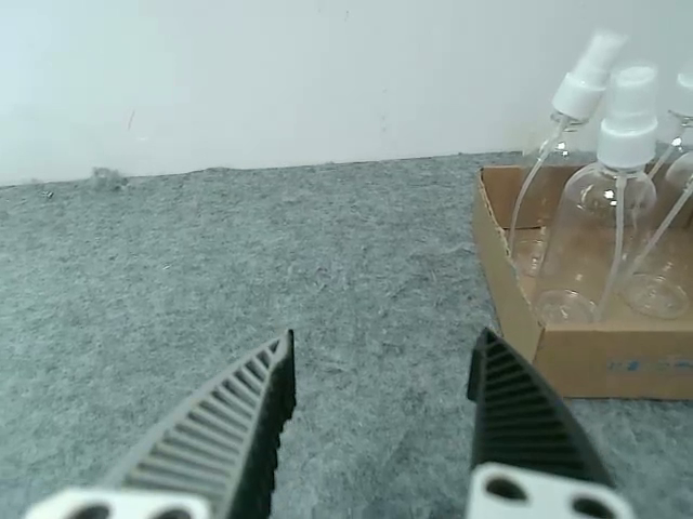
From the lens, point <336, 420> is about 10 in away.
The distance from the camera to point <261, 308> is 13 in.
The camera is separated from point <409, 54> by 17 in.
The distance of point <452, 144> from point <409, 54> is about 4 in.
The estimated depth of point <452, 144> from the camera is 19 in.
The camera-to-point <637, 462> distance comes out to 9 in.
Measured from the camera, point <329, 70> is 17 in away.
